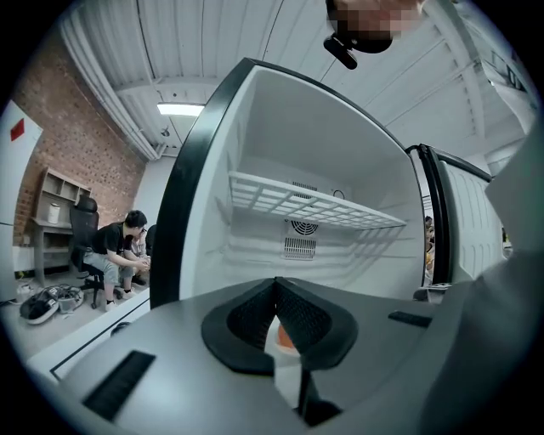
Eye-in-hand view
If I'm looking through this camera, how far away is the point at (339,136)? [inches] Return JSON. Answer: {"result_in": 8.1}
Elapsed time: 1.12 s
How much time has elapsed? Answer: 1.12 s
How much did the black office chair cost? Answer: I can't tell from the photo.
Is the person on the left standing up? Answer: No, they're sitting.
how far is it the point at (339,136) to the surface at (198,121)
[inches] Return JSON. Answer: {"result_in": 9.5}
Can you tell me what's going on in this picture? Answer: A wide fisheye view shows dark gripper jaws in front of an open, mostly empty white fridge, with a person sitting on a chair near a brick wall on the left.
